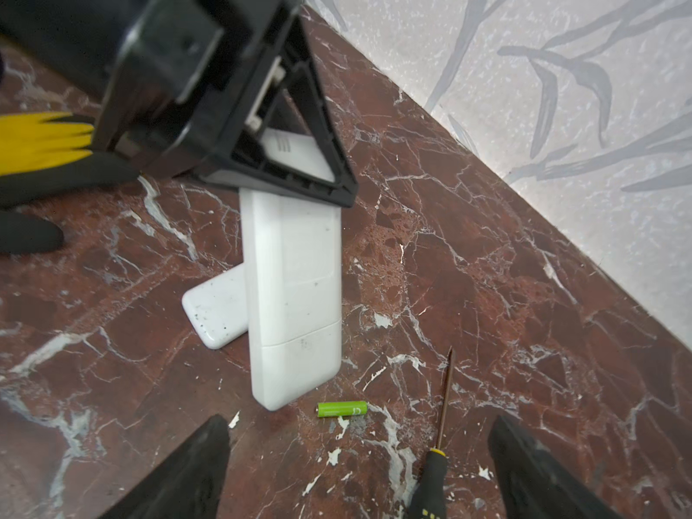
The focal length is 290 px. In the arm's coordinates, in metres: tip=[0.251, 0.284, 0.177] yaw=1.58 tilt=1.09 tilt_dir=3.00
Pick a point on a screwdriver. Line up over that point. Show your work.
Screwdriver: at (426, 501)
Spot straight below the gripper: (292, 457)
Offset right in the picture ≈ 0.101 m
Offset up in the picture ≈ -0.027 m
Picture right, in the arm's axes = (cos(yaw), sin(yaw)) = (cos(1.58), sin(1.58)) = (-0.009, 1.000)
Picture up, in the arm's axes = (-sin(yaw), cos(yaw)) = (-1.000, -0.009)
Move = offset right × picture right + offset up × picture up = 0.101 × (-0.009, 1.000) + (-0.027) × (-1.000, -0.009) = (0.026, 0.101) m
New position = tip + move = (0.251, 0.284) + (0.026, 0.101) = (0.277, 0.385) m
Distance to move = √(0.026² + 0.101²) = 0.104 m
Already lined up (within 0.02 m)? 0.104 ≥ 0.02, so no
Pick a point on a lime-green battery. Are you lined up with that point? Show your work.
Lime-green battery: at (331, 408)
Spot straight below the gripper: (292, 457)
Offset right in the picture ≈ 0.026 m
Offset up in the picture ≈ 0.033 m
Picture right, in the arm's axes = (cos(yaw), sin(yaw)) = (cos(1.58), sin(1.58)) = (-0.009, 1.000)
Picture up, in the arm's axes = (-sin(yaw), cos(yaw)) = (-1.000, -0.009)
Move = offset right × picture right + offset up × picture up = 0.026 × (-0.009, 1.000) + 0.033 × (-1.000, -0.009) = (-0.033, 0.026) m
New position = tip + move = (0.251, 0.284) + (-0.033, 0.026) = (0.218, 0.310) m
Distance to move = √((-0.033)² + 0.026²) = 0.042 m
Lined up (within 0.02 m)? 0.042 ≥ 0.02, so no
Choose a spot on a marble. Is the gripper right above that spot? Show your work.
Marble: at (88, 379)
Spot straight below the gripper: (292, 457)
Offset right in the picture ≈ -0.153 m
Offset up in the picture ≈ 0.043 m
Picture right, in the arm's axes = (cos(yaw), sin(yaw)) = (cos(1.58), sin(1.58)) = (-0.009, 1.000)
Picture up, in the arm's axes = (-sin(yaw), cos(yaw)) = (-1.000, -0.009)
Move = offset right × picture right + offset up × picture up = -0.153 × (-0.009, 1.000) + 0.043 × (-1.000, -0.009) = (-0.042, -0.153) m
New position = tip + move = (0.251, 0.284) + (-0.042, -0.153) = (0.209, 0.131) m
Distance to move = √((-0.042)² + (-0.153)²) = 0.159 m
Lined up (within 0.02 m)? 0.159 ≥ 0.02, so no
